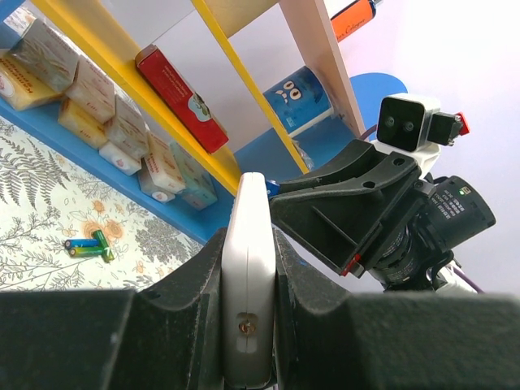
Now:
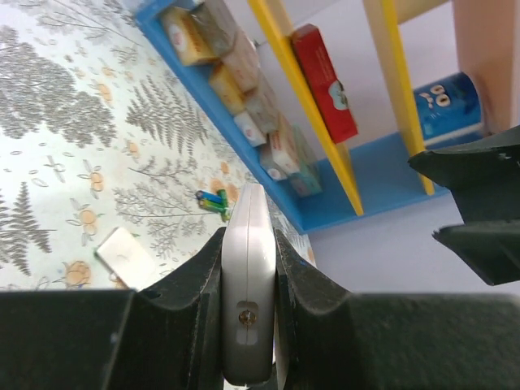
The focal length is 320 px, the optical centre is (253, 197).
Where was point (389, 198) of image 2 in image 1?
hidden
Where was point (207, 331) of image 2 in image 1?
on the gripper
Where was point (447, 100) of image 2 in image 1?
[298, 93]
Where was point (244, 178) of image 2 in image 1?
[127, 209]
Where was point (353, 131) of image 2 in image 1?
[224, 138]
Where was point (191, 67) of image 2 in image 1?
[29, 110]
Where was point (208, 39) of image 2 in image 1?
[42, 77]
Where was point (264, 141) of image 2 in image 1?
[139, 167]
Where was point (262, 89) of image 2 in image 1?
[121, 117]
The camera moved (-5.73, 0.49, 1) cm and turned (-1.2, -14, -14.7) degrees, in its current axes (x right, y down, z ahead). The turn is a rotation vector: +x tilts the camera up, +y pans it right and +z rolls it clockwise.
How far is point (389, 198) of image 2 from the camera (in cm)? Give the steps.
In image 1: hidden, so can't triangulate
Depth by eye ≈ 63.9 cm
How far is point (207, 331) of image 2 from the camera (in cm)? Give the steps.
In image 1: it moves with the camera, so can't triangulate
Depth by eye ≈ 6.5 cm
